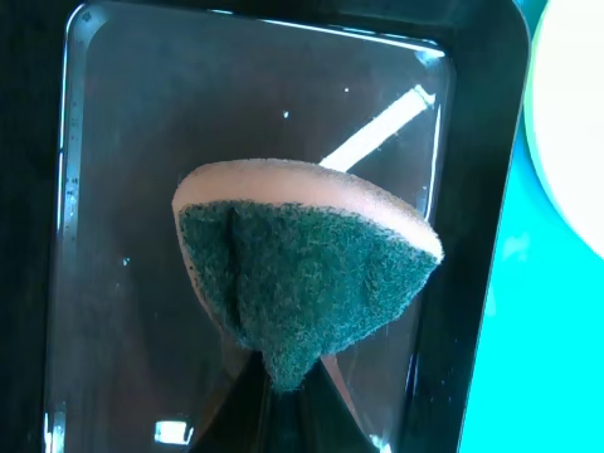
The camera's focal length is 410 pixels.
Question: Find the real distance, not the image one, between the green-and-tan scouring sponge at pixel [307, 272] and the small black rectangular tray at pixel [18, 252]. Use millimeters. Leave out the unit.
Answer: 139

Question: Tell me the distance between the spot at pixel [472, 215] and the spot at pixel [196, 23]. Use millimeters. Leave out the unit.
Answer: 142

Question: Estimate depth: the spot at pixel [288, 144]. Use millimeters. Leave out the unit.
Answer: 183

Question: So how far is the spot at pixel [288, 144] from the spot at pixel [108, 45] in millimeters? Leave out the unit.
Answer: 88

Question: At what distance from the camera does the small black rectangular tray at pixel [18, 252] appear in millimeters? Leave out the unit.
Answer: 157

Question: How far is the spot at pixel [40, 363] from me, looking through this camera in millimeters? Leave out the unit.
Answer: 181

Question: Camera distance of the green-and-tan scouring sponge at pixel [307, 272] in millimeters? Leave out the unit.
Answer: 79

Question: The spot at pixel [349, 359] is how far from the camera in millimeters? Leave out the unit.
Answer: 198

